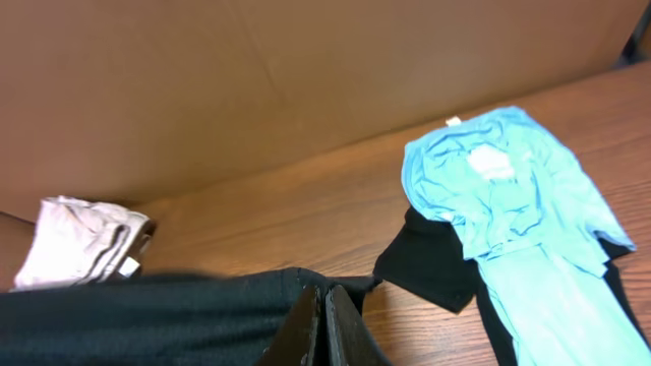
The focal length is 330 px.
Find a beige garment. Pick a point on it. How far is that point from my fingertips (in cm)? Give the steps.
Where the fingertips would meet: at (321, 302), depth ~ 9.5 cm
Beige garment: at (76, 244), depth ~ 75.6 cm
Forward = object depth - fingertip depth = 75.6 - 9.5 = 66.1 cm
Right of the fingertips ~ -56.9 cm
Down from the fingertips ~ 11.1 cm
Distance = sqrt(forward**2 + right**2 + down**2) = sqrt(66.1**2 + (-56.9)**2 + 11.1**2) = 87.9 cm
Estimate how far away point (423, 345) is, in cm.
48.9
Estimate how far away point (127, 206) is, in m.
0.887
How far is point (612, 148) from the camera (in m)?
0.563
